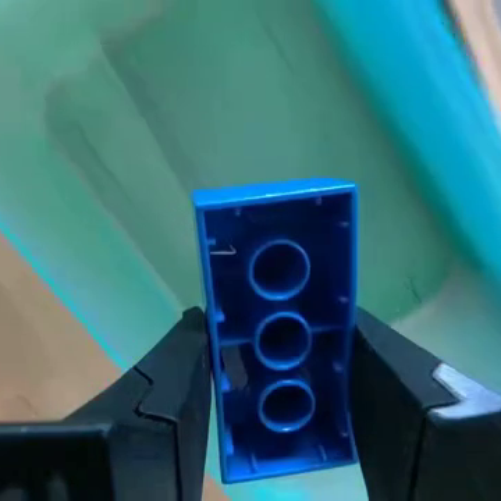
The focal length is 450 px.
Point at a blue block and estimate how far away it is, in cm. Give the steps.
Pixel: (279, 227)
Endpoints: (210, 336), (353, 322)
Size in the image = sqrt((353 - 210)^2 + (336 - 322)^2) = 144 px
Physical size: about 2.9 cm
Depth = focal length * physical size / size in the image = 450 * 2.9 / 144 = 9.1 cm
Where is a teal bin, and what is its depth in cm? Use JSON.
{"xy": [92, 106], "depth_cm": 17.7}
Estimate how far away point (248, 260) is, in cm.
9.0
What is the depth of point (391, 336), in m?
0.088
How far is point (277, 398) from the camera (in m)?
0.102
